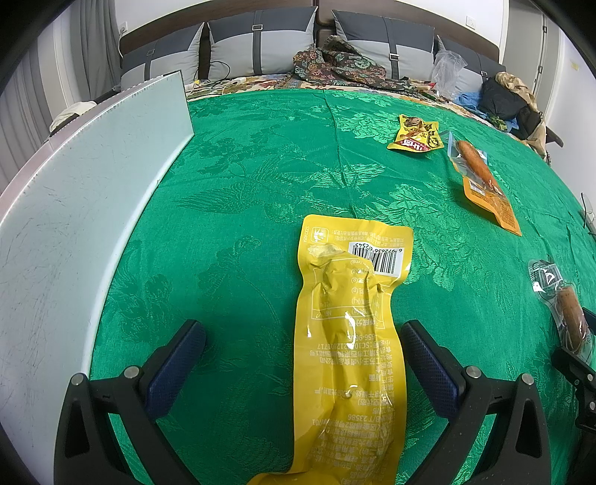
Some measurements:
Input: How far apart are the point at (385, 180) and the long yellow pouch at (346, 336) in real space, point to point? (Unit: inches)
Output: 5.9 inches
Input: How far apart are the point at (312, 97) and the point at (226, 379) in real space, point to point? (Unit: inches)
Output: 17.0 inches
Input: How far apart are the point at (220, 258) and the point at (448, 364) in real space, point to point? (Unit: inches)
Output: 5.3 inches
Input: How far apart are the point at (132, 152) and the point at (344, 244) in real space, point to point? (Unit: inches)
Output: 7.6 inches
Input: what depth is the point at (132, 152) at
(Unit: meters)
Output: Around 0.145 meters.
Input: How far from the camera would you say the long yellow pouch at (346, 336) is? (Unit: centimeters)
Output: Depth: 9.2 centimeters.
